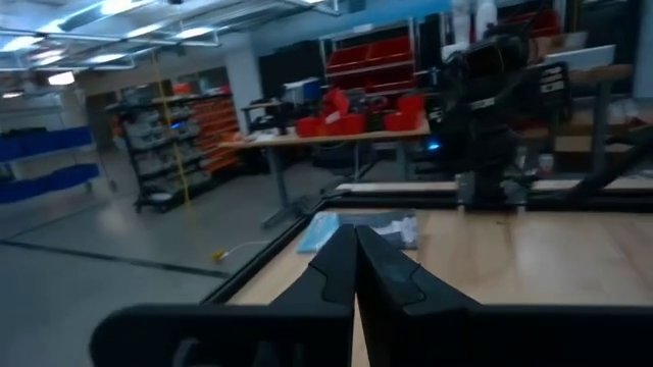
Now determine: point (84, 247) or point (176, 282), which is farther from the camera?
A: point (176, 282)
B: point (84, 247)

B

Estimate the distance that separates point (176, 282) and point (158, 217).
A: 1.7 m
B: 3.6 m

A

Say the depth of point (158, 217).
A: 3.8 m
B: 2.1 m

A

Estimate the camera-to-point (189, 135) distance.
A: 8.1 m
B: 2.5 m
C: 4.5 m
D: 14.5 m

C

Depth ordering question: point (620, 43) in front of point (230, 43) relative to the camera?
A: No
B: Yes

B

